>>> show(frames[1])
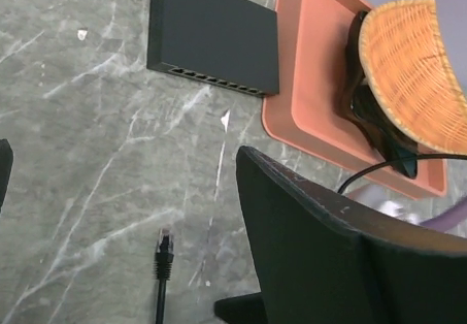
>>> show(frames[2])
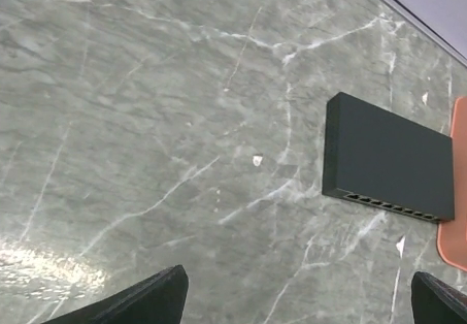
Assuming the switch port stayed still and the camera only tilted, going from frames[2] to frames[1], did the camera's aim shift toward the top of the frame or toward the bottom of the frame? Toward the bottom of the frame
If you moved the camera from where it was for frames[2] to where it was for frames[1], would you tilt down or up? Down
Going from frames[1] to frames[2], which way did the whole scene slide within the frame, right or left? Right
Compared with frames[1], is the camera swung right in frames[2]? No
